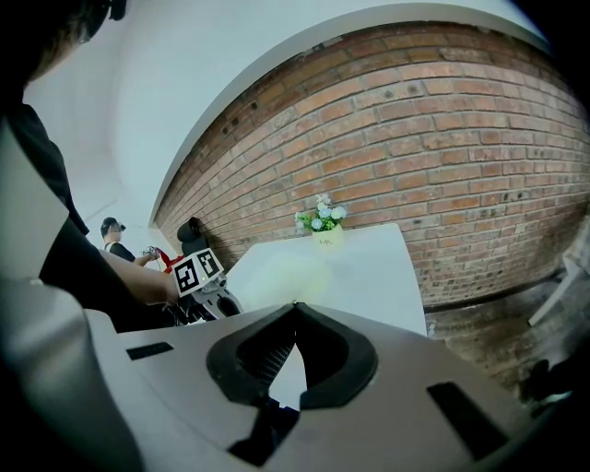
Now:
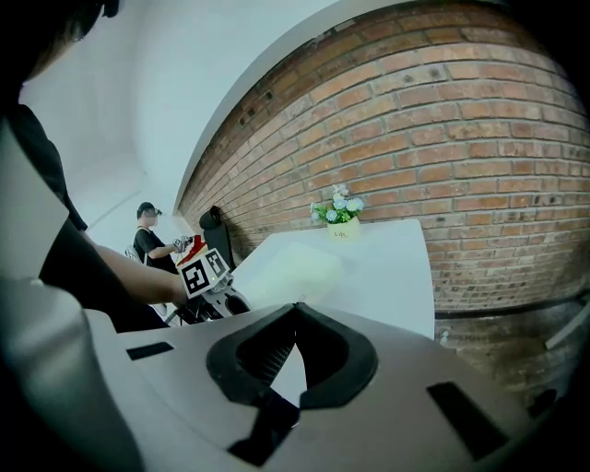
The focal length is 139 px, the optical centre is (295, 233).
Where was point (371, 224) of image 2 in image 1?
[352, 230]
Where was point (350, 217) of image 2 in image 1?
[334, 224]
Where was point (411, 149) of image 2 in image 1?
[389, 160]
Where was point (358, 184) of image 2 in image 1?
[339, 193]
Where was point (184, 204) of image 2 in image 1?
[161, 215]
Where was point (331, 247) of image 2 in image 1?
[317, 255]
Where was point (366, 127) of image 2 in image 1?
[347, 140]
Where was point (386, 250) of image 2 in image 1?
[370, 254]
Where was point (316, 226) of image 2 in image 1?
[300, 234]
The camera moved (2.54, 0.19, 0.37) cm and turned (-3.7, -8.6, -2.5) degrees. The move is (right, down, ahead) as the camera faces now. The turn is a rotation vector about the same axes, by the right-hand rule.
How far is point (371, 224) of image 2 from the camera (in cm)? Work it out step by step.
In image 1: (352, 230)
Lens distortion: small
With the camera's turn undone = (352, 230) rotated by (3.7, 8.6, 2.5) degrees = (379, 224)
Disparity in x = 379 - 371 = 8 px, too small to triangulate
Depth ~ 52.9 cm
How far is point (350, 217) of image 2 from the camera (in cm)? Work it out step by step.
In image 1: (334, 224)
Lens distortion: small
With the camera's turn undone = (334, 224) rotated by (3.7, 8.6, 2.5) degrees = (359, 216)
Disparity in x = 359 - 350 = 9 px, too small to triangulate
Depth ~ 46.4 cm
